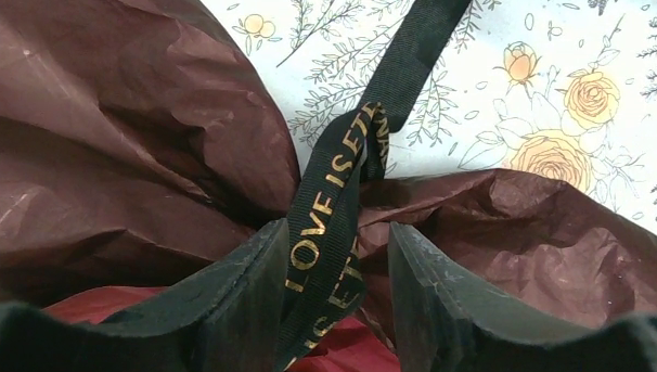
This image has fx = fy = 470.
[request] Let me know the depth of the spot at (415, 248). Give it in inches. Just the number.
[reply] 4.5
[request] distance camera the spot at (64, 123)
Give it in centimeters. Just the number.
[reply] 18.5
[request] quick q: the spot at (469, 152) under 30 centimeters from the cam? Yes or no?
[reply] Yes
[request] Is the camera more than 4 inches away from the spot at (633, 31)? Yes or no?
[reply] Yes
